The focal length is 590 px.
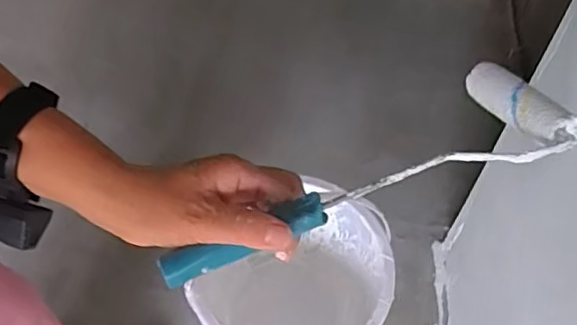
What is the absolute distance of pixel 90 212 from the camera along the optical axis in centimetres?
38.0

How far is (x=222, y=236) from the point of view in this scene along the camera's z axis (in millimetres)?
361

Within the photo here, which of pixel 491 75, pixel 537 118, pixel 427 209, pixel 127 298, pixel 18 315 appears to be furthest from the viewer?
pixel 427 209

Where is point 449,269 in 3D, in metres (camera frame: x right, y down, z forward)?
(0.329, 0.218, 1.201)

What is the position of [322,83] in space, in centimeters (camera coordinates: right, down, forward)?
(9.1, -21.4, 159.0)

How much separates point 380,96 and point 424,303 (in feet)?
1.85

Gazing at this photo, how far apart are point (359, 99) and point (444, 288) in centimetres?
56.5

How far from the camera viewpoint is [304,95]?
1.64m

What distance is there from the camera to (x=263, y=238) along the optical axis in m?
0.36

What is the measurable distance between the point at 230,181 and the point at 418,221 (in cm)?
96.7

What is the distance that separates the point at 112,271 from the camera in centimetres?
116.8

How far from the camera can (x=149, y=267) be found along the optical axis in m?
1.17

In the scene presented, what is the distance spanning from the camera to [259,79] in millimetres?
2009

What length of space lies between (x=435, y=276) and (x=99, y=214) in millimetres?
966

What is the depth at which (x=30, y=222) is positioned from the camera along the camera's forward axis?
39.1cm

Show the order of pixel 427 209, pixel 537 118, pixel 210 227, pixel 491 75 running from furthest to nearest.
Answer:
pixel 427 209, pixel 491 75, pixel 537 118, pixel 210 227

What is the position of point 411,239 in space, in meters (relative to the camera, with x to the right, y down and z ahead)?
(0.265, 0.165, 1.265)

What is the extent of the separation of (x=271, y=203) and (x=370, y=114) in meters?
1.17

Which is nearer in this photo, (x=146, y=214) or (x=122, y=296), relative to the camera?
(x=146, y=214)

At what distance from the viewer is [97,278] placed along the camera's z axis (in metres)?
1.16

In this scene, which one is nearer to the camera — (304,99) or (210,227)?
(210,227)

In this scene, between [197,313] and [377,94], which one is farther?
[377,94]

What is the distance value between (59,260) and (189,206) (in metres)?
0.92
